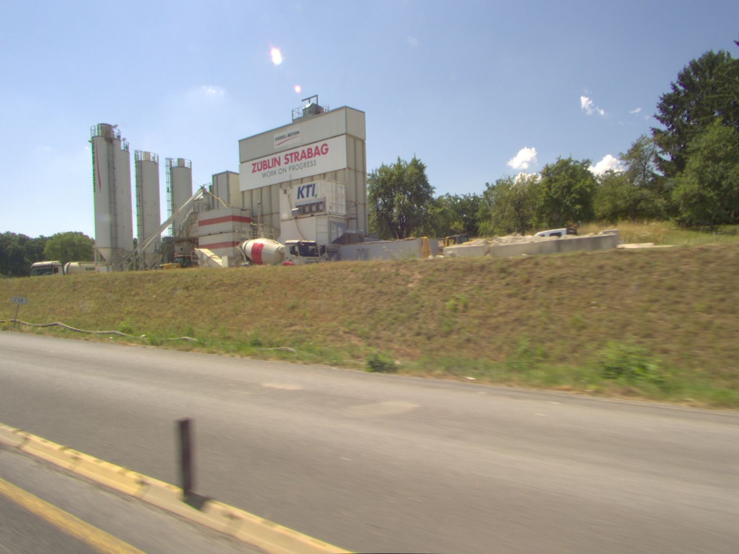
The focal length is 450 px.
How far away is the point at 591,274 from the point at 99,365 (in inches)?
465

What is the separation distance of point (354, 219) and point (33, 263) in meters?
39.8

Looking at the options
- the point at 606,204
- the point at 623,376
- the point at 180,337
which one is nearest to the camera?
the point at 623,376

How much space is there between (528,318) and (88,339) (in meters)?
14.1

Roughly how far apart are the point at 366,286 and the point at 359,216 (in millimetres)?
29952

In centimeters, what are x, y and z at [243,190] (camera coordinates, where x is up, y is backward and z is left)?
(951, -5283, 1440)

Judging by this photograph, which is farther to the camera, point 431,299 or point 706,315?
point 431,299

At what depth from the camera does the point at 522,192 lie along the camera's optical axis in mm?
45247

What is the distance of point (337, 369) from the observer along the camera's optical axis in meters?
9.12

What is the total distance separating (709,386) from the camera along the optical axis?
22.4 ft

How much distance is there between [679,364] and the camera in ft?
28.0

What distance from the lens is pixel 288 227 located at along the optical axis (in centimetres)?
4267

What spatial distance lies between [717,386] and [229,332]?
12.9 m

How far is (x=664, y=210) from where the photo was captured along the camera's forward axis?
156ft

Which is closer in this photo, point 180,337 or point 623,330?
point 623,330

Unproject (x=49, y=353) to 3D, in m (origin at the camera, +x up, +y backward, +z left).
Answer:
(-1.77, -11.05, 7.61)

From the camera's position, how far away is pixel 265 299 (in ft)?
54.8

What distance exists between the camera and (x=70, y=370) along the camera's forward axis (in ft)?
29.0

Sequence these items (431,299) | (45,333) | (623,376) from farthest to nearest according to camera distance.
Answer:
1. (45,333)
2. (431,299)
3. (623,376)

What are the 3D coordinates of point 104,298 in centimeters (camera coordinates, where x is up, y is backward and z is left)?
(-107, -2298, 1316)

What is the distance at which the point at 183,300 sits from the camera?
64.9 ft

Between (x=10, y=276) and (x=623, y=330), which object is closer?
(x=623, y=330)

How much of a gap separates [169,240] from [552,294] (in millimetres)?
53718
